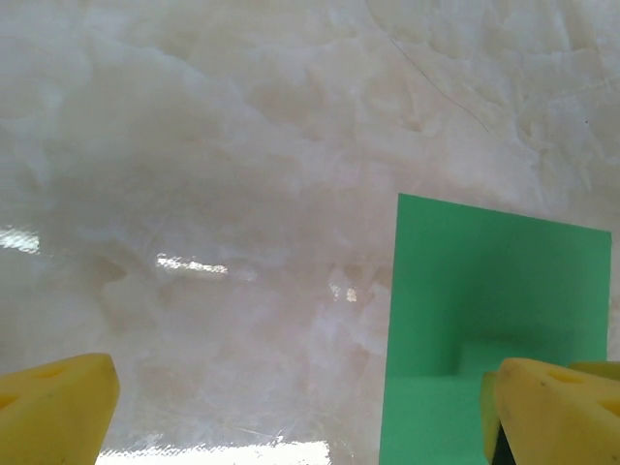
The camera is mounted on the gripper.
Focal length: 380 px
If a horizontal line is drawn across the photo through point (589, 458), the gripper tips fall above it.
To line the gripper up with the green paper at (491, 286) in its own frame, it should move 4.0 inches to the right and 1.7 inches down.
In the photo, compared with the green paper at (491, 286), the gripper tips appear lower.
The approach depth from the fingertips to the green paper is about 4.1 inches.
